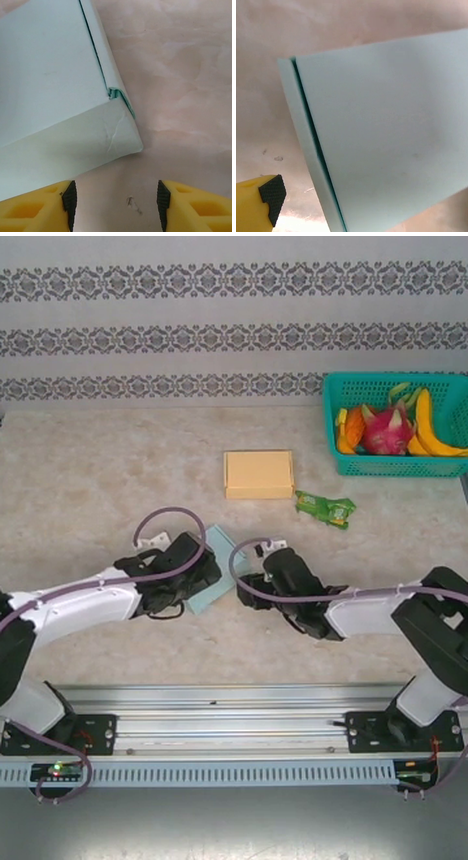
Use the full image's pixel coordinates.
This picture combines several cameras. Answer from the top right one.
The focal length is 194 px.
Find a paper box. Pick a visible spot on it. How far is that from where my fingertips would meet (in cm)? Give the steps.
Where the fingertips would meet: at (377, 186), depth ~ 9.4 cm
Paper box: at (408, 124), depth ~ 10.9 cm
Forward = object depth - fingertip depth = 10.9 - 9.4 = 1.5 cm
Right of the fingertips ~ 1.7 cm
Down from the fingertips ~ -3.0 cm
Straight-line distance = sqrt(forward**2 + right**2 + down**2) = sqrt(1.5**2 + 1.7**2 + (-3.0)**2) = 3.8 cm
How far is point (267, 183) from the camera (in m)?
0.08
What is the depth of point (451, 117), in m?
0.12
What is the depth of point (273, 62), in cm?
12.5
